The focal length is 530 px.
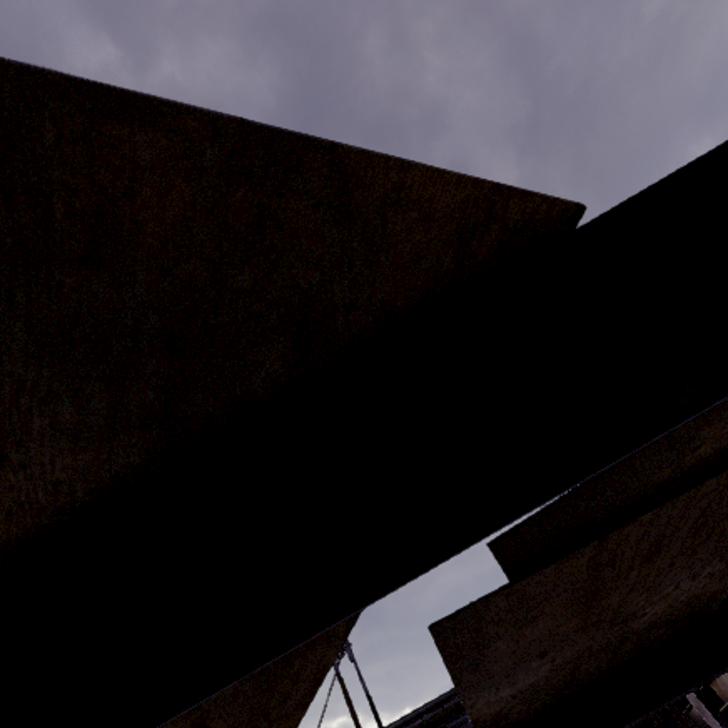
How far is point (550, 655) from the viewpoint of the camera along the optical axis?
11.5 feet

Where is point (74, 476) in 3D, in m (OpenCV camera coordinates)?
(-0.62, 0.24, 1.10)

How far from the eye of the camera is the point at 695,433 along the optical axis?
2.38 metres

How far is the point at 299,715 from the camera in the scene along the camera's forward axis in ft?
7.95

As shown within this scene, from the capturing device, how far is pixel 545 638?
3.22 m

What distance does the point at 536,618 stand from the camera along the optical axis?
2909 mm

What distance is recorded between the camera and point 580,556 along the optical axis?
2577mm

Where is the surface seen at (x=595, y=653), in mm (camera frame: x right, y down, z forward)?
(1775, 2238, 3984)

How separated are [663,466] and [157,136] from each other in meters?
2.48

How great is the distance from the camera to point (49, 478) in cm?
107

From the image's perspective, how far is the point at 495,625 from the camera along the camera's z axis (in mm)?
2710

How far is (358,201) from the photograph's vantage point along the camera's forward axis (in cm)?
101

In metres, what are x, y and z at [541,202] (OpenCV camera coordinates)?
(0.37, -0.33, 1.19)
